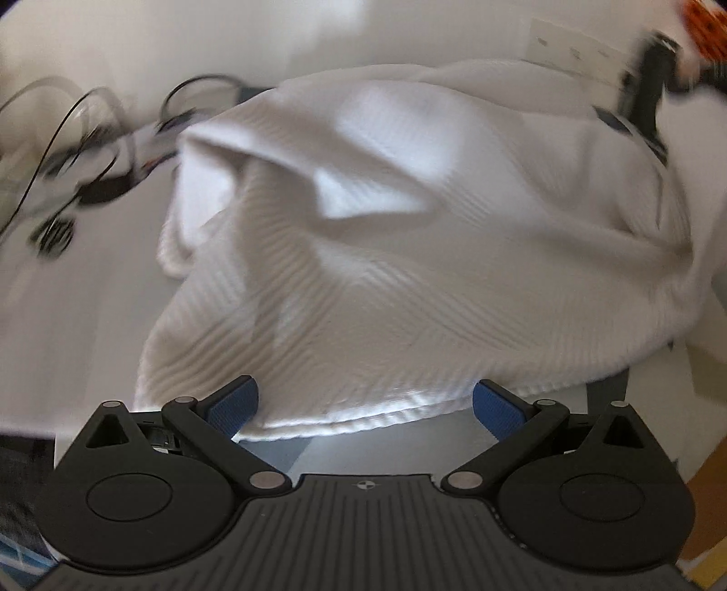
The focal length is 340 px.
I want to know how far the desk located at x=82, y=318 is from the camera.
18.3 cm

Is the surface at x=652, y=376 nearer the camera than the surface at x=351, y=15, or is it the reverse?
The surface at x=652, y=376

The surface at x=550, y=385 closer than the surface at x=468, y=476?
No

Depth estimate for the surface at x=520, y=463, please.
6.8 cm

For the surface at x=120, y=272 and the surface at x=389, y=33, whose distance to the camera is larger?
The surface at x=389, y=33

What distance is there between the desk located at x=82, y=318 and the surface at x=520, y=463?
26.5 cm

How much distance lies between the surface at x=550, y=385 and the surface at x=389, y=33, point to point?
52.9 cm

